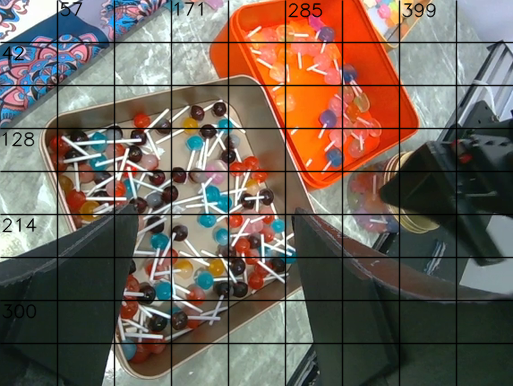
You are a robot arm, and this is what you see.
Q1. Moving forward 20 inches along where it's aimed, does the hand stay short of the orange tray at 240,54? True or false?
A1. False.

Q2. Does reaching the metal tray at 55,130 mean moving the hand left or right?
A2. Left, that's it.

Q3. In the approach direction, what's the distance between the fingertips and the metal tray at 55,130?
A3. 3.8 inches in the pointing direction.

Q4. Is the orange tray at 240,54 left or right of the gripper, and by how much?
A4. Roughly 0.5 inches to the right for the orange tray at 240,54.

